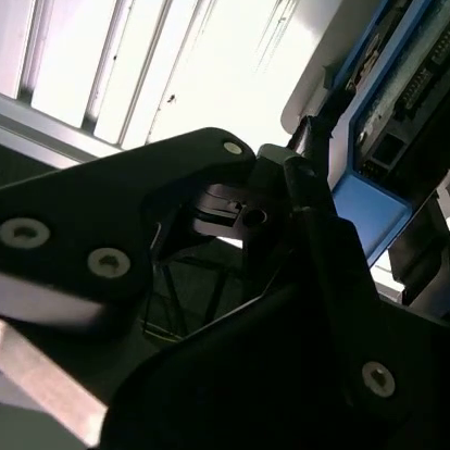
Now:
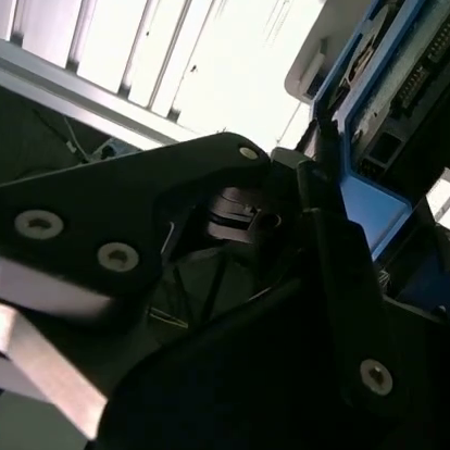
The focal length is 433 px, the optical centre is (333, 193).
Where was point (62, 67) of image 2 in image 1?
[12, 98]
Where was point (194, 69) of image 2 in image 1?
[172, 99]
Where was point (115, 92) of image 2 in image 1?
[78, 127]
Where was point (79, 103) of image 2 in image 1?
[35, 139]
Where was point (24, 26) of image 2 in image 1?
out of view
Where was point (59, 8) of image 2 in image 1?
[4, 26]
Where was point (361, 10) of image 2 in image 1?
hidden
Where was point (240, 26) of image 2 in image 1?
[227, 49]
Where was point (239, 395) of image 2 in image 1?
on the gripper
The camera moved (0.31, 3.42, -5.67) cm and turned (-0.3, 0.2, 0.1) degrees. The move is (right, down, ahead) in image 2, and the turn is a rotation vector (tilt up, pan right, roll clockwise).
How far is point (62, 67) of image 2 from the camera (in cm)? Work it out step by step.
Match in image 1: (12, 98)
Lens distortion: too large to triangulate
Depth ≈ 32.2 cm
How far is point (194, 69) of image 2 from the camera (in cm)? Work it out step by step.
Match in image 1: (172, 99)
Lens distortion: small
Without the rotation = (172, 99) rotated by (0.3, -0.2, -0.1) degrees = (170, 97)
Disparity in y = 97 − 69 = 28 px
Pixels from centre = 97 − 193 = -96 px
Depth = (focal length × move down − pixels from centre × move ahead) / disparity = (433 × 3.42 − (-96) × (-5.67)) / 28 = (1480.86 − 544.32) / 28 = 936.54 / 28 = 33.4 cm
